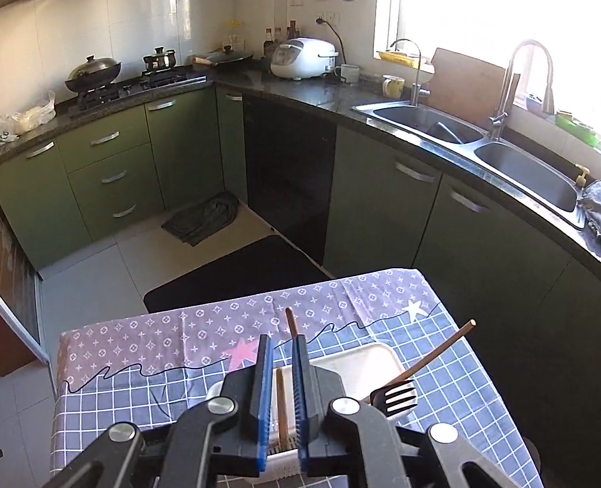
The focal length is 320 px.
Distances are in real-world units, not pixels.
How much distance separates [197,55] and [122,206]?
1.039 m

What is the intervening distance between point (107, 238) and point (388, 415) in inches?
71.10

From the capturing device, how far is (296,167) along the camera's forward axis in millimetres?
1274

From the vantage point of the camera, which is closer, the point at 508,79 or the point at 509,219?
the point at 509,219

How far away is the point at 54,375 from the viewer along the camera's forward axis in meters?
0.956

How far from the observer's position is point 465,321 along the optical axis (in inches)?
34.18

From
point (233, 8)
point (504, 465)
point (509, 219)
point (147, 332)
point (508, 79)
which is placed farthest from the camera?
point (233, 8)

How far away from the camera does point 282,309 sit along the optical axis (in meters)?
0.451

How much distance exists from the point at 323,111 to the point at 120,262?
128.7cm

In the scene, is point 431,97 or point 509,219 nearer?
point 509,219

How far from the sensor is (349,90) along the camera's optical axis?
4.149 ft

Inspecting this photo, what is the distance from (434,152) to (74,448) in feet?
3.107

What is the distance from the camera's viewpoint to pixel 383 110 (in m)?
1.045

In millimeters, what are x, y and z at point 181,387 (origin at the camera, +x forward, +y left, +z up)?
(343, 147, -178)

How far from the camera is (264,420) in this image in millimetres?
74

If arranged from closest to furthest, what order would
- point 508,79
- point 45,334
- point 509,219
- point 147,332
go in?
point 147,332
point 509,219
point 508,79
point 45,334

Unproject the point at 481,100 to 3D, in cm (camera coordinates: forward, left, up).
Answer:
(99.1, -71.0, 56.9)

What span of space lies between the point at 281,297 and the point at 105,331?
10.99 inches

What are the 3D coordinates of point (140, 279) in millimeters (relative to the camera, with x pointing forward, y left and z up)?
(1423, 798, -169)

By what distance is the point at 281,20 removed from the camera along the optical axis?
1.545 metres

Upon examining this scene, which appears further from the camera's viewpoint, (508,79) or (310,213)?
(310,213)

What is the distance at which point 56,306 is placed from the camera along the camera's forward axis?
1234 millimetres

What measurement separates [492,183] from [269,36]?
158.4 centimetres
